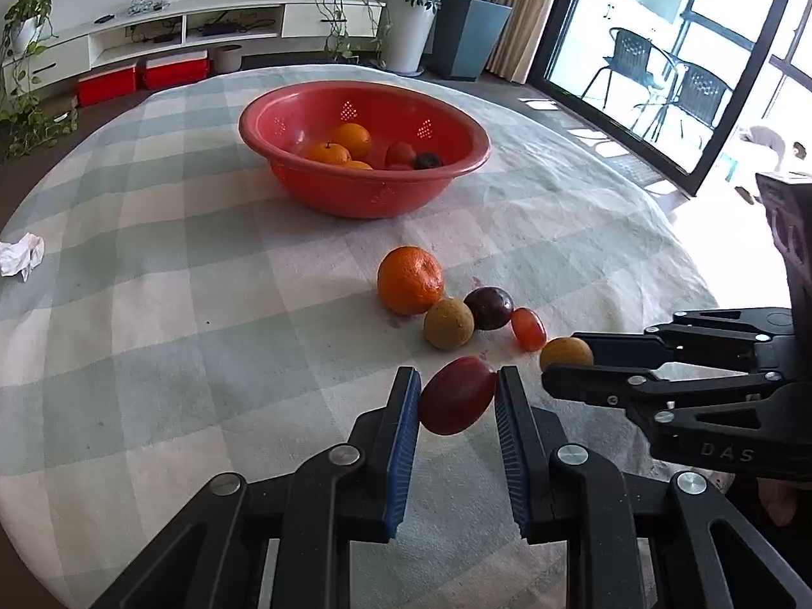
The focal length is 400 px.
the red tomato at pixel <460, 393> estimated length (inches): 1.1
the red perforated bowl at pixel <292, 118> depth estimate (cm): 31.4
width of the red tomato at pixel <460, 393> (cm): 1.9
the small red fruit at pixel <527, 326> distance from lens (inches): 9.0
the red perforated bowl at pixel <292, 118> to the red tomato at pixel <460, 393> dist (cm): 30.5
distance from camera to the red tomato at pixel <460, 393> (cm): 11.8
